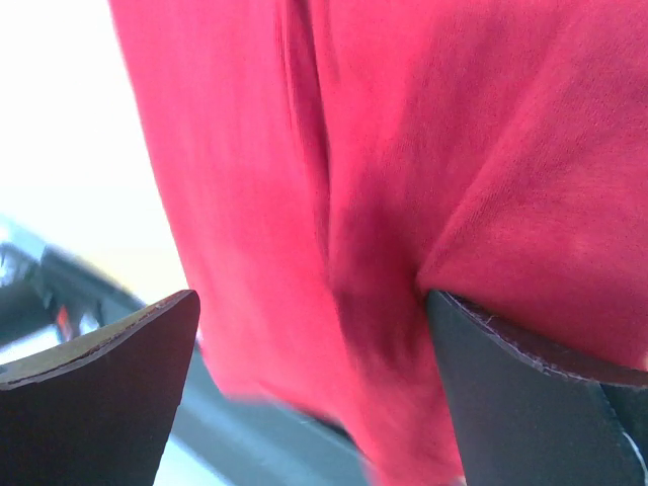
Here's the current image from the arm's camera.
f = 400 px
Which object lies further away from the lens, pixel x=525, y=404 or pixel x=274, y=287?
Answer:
Pixel x=274, y=287
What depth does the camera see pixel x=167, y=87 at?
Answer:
19.0 cm
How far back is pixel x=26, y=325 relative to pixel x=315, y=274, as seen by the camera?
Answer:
18.7 cm
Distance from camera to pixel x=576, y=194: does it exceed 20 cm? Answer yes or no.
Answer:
No
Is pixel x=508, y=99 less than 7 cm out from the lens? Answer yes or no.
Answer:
No
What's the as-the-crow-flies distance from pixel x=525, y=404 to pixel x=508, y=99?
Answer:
7.8 cm
